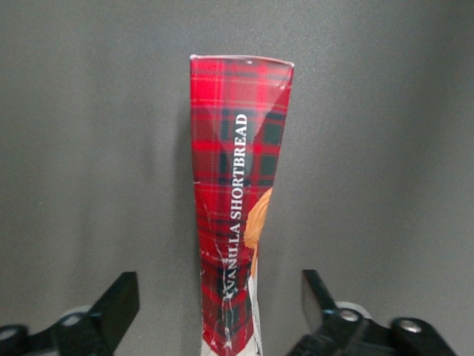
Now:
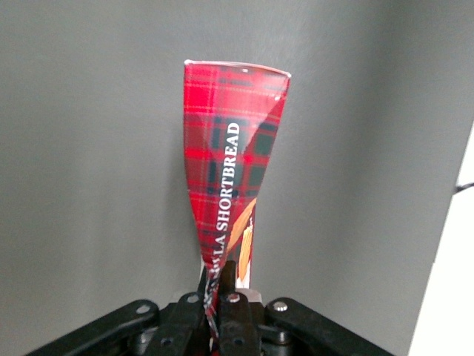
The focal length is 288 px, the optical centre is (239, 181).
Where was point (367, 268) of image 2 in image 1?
[417, 306]
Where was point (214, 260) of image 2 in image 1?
moved
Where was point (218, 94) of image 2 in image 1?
moved
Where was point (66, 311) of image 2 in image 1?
out of view
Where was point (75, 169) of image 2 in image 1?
[29, 174]
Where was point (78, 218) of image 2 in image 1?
[34, 241]
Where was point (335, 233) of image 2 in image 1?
[377, 261]
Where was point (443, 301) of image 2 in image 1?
out of view
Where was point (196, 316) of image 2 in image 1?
on the gripper
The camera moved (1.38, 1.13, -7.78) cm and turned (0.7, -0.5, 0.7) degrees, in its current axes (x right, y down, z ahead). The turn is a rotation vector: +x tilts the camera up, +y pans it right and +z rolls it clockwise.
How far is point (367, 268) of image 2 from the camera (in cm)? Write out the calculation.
In image 1: (417, 306)
Lens distortion: small
With the camera's turn undone = (417, 306) rotated by (-0.7, 0.5, -0.7) degrees = (423, 309)
Parallax in x = 423 - 367 = 56 px
Pixels from centre = 423 - 239 = 184 px
Depth = (focal length × move right - pixels from centre × move ahead) / parallax = (288 × 1.38 - 184 × (-7.78)) / 56 = (397.44 - (-1431.52)) / 56 = 1828.96 / 56 = 32.7 cm
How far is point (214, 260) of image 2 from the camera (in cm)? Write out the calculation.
In image 1: it moved, so can't triangulate
Depth ≈ 11.9 cm
